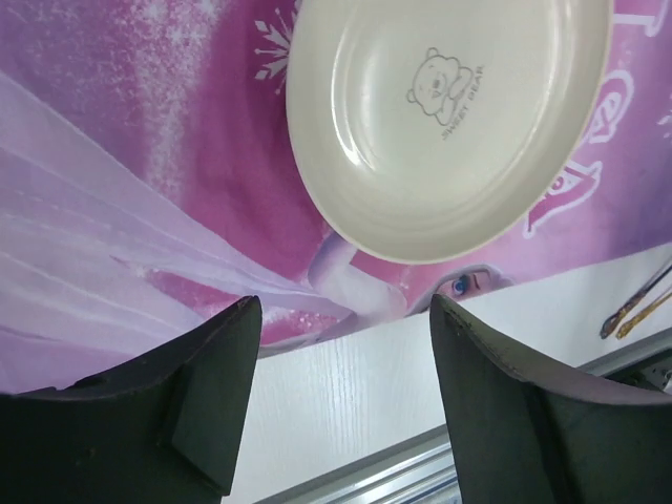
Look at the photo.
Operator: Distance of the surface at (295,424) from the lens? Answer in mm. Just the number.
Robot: 306
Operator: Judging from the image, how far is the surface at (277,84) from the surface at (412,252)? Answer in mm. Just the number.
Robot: 122
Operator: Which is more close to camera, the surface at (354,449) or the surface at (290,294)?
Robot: surface at (290,294)
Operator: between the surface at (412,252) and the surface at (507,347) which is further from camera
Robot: surface at (412,252)
